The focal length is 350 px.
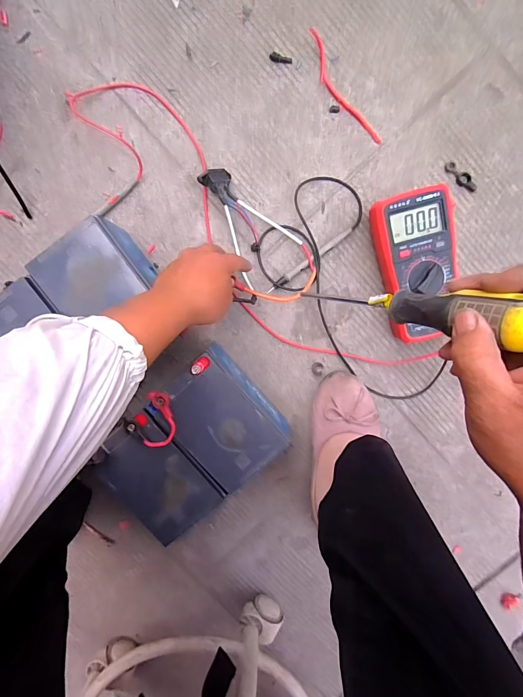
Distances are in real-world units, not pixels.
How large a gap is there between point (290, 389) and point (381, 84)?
0.426m

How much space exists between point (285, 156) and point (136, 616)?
725 millimetres

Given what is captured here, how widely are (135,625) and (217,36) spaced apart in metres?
0.858

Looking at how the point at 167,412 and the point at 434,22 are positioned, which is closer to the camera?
the point at 167,412

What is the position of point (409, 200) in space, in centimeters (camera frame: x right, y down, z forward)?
(18.0, -18.0, 42.5)

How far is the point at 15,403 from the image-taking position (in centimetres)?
18.4

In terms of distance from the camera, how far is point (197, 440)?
0.415 meters

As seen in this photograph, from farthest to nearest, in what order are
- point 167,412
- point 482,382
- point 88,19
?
point 88,19 → point 167,412 → point 482,382

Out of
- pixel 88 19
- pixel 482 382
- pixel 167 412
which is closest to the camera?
pixel 482 382

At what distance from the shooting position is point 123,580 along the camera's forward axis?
54.0 cm

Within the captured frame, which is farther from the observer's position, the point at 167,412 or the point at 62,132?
the point at 62,132

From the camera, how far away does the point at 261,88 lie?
1.499 ft

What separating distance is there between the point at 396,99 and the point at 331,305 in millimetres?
281

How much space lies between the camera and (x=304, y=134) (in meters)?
0.466

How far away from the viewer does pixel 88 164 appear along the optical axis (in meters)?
0.466

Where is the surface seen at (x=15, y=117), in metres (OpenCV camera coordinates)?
(-0.322, -0.303, 0.458)

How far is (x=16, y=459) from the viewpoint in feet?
0.562

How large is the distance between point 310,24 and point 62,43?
31.9 cm

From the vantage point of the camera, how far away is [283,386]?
0.508 metres

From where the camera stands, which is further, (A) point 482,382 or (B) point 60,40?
(B) point 60,40

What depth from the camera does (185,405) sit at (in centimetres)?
40.9

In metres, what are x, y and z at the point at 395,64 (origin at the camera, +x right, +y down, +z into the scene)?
(0.175, -0.371, 0.456)

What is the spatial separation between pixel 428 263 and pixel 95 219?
0.404 metres
